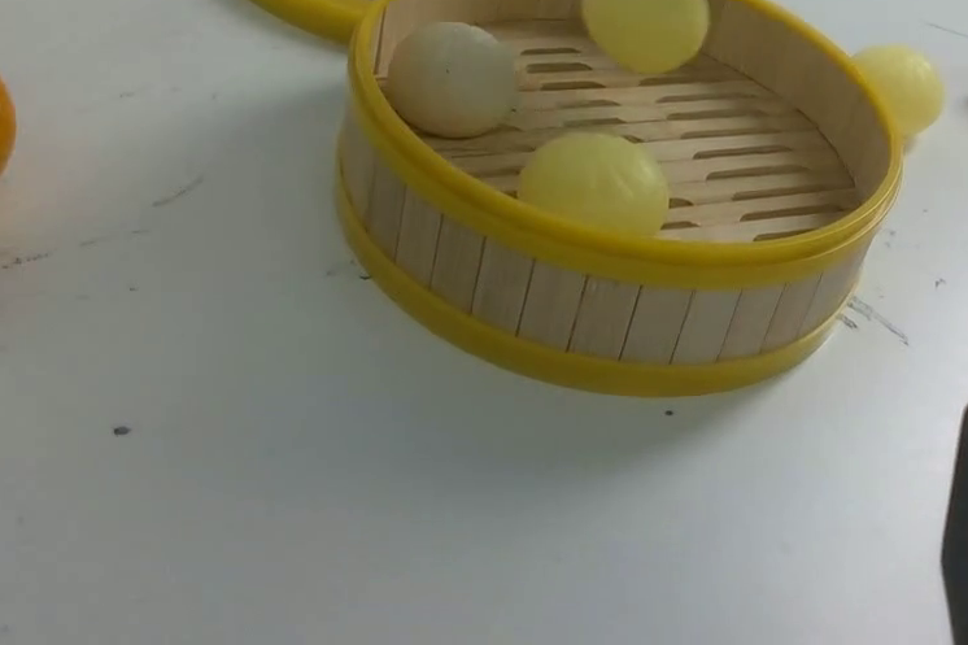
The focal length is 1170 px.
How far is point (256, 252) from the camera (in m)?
0.425
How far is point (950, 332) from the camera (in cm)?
47.1
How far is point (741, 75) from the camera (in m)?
0.542
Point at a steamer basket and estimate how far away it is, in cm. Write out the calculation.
Position in the image: (685, 312)
Edges: (349, 110), (871, 238)
Apparent size = sqrt((871 - 349)^2 + (238 - 110)^2) = 537 px
True size ≈ 18.9 cm
Distance = focal length * true size / apparent size = 1170 * 18.9 / 537 = 41.2 cm
